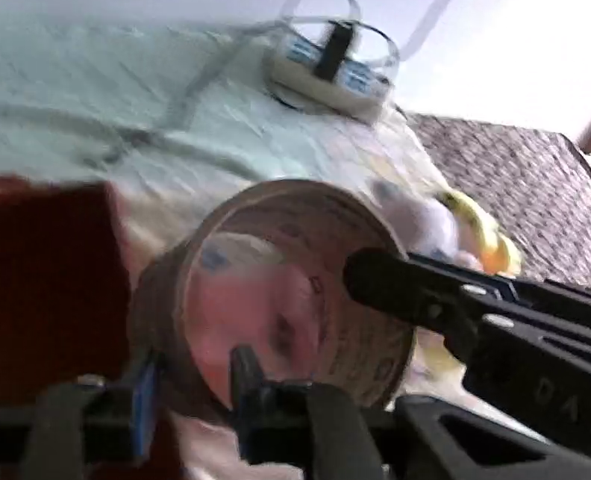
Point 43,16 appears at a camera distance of 603 mm.
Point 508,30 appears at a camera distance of 930 mm.
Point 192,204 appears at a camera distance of 504 mm.
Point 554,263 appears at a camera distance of 958 mm.
